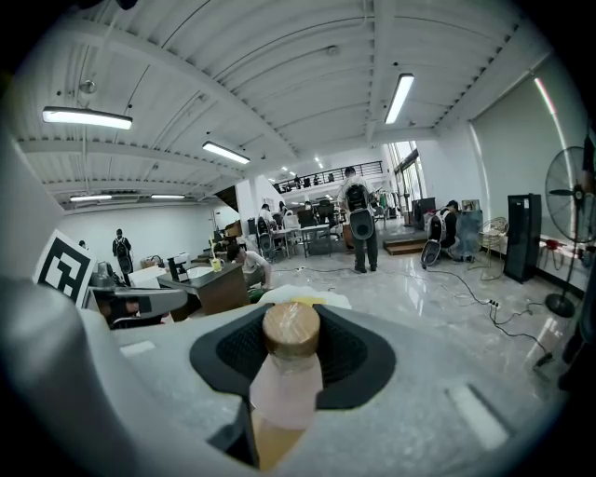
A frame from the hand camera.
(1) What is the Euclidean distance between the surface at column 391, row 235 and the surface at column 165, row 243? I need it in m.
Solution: 7.23 m or so.
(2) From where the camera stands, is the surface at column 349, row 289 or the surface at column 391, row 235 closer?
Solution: Closer: the surface at column 349, row 289
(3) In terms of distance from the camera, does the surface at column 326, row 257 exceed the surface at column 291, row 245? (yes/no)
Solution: no
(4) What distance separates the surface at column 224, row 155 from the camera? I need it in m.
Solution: About 2.35 m from the camera.
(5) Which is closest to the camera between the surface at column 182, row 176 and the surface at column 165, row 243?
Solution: That would be the surface at column 182, row 176.
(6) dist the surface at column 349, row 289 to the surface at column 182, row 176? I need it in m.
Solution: About 4.96 m, straight-line.
